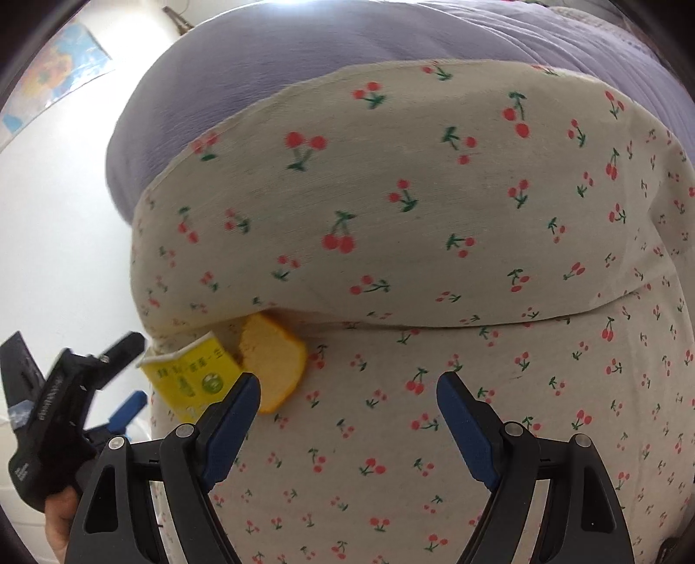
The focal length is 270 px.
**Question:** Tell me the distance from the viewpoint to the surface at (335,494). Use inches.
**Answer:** Somewhere near 6.2 inches.

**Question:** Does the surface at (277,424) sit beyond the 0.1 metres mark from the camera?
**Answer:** yep

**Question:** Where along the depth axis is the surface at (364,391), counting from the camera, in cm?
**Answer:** Looks like 18.0 centimetres.

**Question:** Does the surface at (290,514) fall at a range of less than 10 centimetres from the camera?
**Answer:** nope

